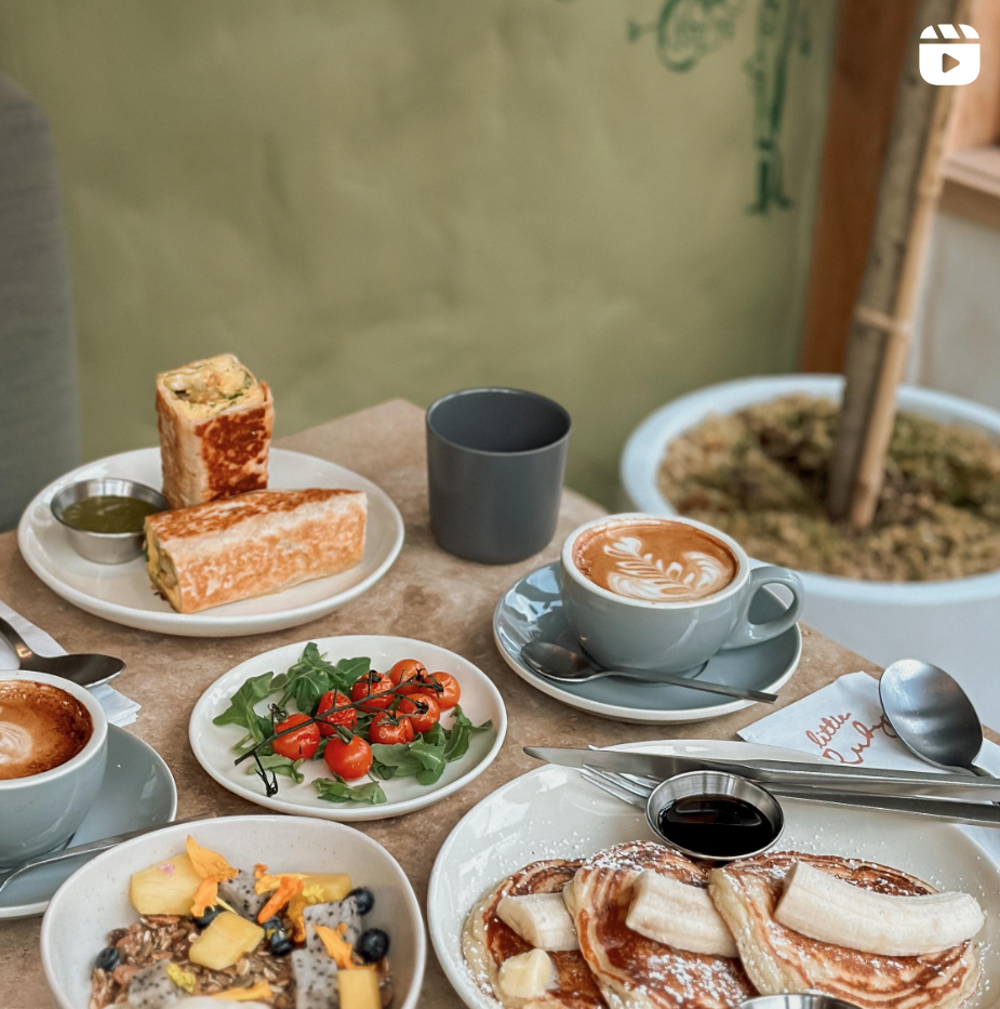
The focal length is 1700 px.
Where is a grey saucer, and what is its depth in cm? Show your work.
Pixel: (625, 694)
Opposite edges: (493, 636), (783, 684)
Span in the image = sqrt((783 - 493)^2 + (684 - 636)^2) = 294 px
True span ≈ 15.3 cm
Distance = focal length * true span / span in the image = 1700 * 15.3 / 294 = 88.5 cm
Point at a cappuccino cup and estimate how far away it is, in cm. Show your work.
Pixel: (665, 592)
Opposite edges: (563, 581), (801, 609)
Span in the image = sqrt((801 - 563)^2 + (609 - 581)^2) = 240 px
True span ≈ 12.1 cm
Distance = focal length * true span / span in the image = 1700 * 12.1 / 240 = 85.7 cm
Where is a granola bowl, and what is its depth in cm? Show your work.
Pixel: (168, 936)
Opposite edges: (41, 929), (414, 897)
Span in the image = sqrt((414 - 41)^2 + (929 - 897)^2) = 374 px
True span ≈ 15.4 cm
Distance = focal length * true span / span in the image = 1700 * 15.4 / 374 = 70.0 cm
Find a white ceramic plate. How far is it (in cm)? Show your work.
Pixel: (218, 621)
Opposite edges: (27, 559), (400, 546)
Span in the image = sqrt((400 - 27)^2 + (559 - 546)^2) = 373 px
True span ≈ 20.7 cm
Distance = focal length * true span / span in the image = 1700 * 20.7 / 373 = 94.3 cm
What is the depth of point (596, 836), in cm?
77.1
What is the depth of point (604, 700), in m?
0.85
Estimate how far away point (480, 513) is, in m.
0.97
